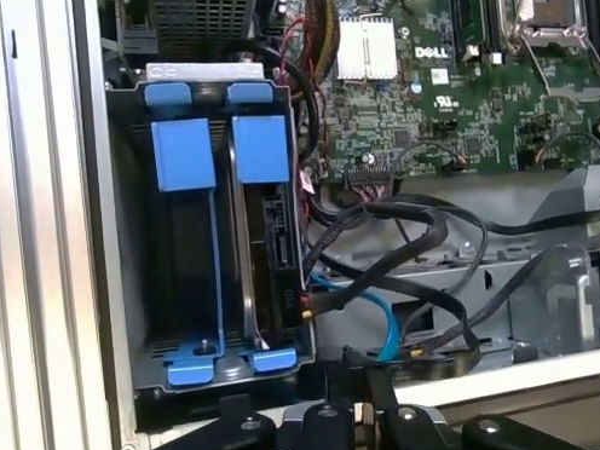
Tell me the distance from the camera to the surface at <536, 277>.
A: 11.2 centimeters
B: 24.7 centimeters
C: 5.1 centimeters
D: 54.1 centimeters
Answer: B
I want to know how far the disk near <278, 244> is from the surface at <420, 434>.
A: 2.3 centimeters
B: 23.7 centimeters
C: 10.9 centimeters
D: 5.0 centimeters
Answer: C
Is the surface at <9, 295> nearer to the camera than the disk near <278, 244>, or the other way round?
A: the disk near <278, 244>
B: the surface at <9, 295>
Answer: A
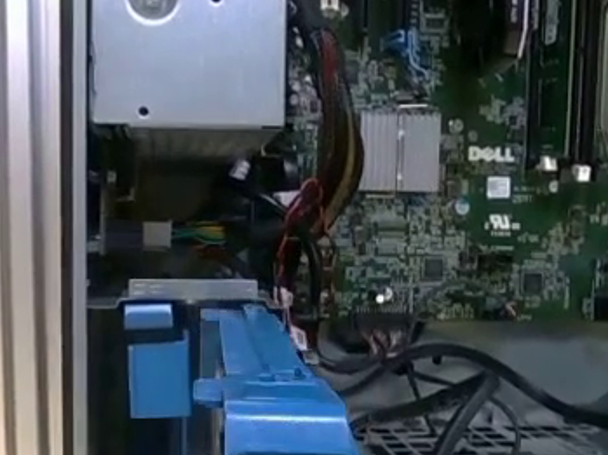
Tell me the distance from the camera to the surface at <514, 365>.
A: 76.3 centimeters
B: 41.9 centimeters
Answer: B
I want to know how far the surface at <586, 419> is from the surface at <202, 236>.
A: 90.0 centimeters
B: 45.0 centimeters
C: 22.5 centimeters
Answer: C
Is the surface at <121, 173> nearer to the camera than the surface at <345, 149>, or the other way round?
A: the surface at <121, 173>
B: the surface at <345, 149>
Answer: A
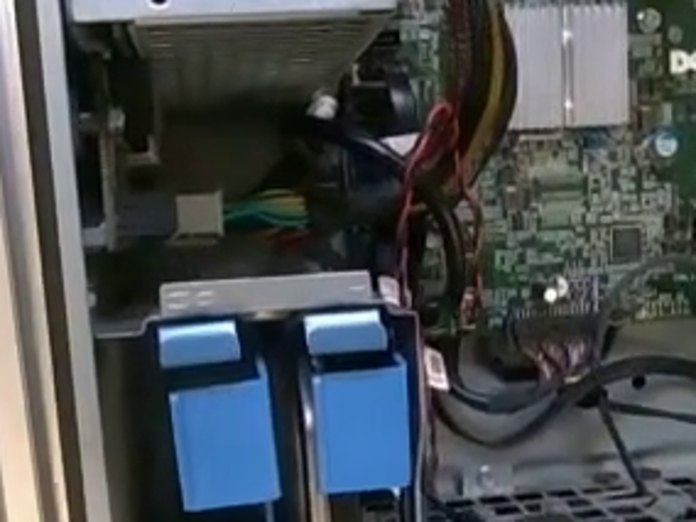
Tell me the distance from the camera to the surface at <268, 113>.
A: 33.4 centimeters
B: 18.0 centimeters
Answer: A
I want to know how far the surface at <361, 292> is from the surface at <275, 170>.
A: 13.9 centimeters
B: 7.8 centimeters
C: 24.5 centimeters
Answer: A
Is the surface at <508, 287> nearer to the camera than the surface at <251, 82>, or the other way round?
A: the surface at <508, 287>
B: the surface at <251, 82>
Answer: B
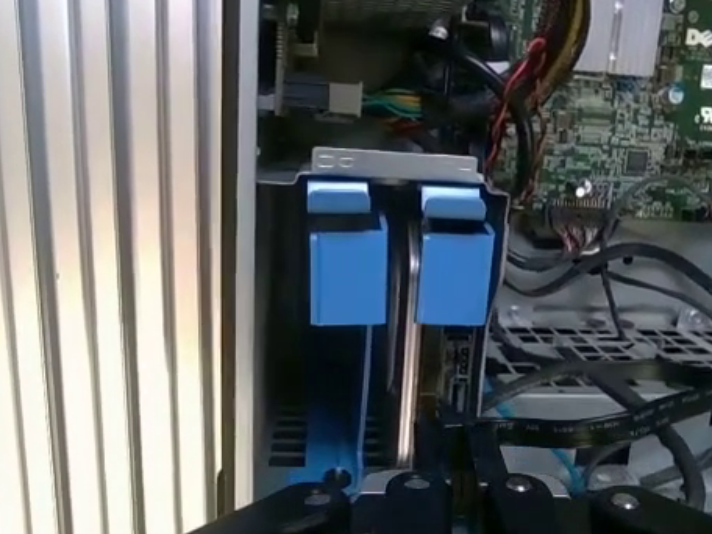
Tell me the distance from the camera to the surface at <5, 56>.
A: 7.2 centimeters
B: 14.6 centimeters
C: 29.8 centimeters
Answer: C
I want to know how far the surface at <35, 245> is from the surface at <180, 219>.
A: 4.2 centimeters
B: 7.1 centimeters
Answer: B
